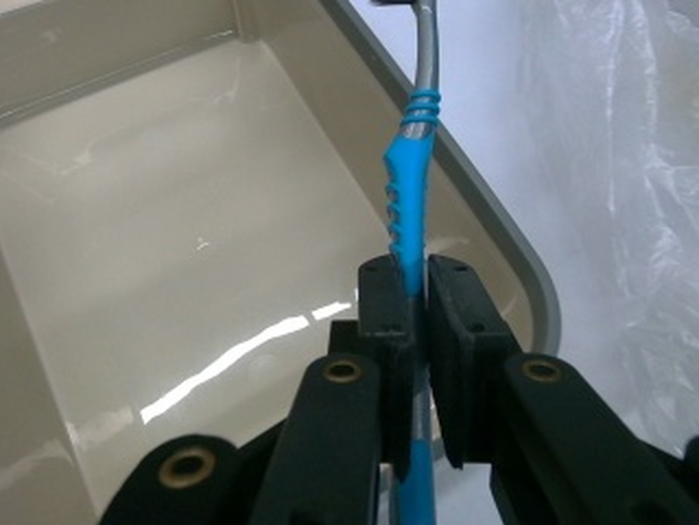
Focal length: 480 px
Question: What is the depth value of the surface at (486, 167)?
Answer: Looks like 26.5cm.

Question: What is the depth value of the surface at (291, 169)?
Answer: Looks like 25.9cm.

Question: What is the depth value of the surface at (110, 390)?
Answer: Looks like 21.9cm.

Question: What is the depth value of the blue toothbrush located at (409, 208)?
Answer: Looks like 9.0cm.

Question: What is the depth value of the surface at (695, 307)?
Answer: Looks like 23.7cm.

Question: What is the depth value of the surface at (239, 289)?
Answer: Looks like 23.5cm.

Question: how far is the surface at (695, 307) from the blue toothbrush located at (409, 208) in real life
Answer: approx 22.7cm

